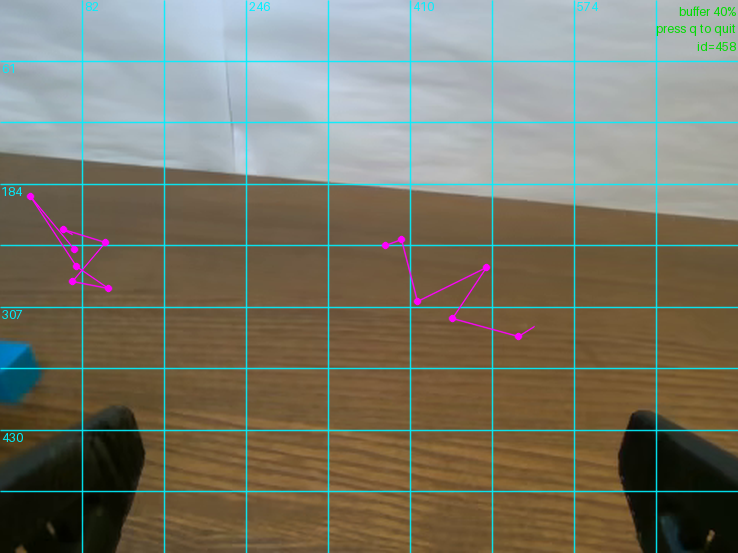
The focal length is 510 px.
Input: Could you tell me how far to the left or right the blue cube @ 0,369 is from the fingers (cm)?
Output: 22.9 centimetres to the left
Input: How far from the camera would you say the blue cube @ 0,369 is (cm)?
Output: Approx. 30.0 centimetres
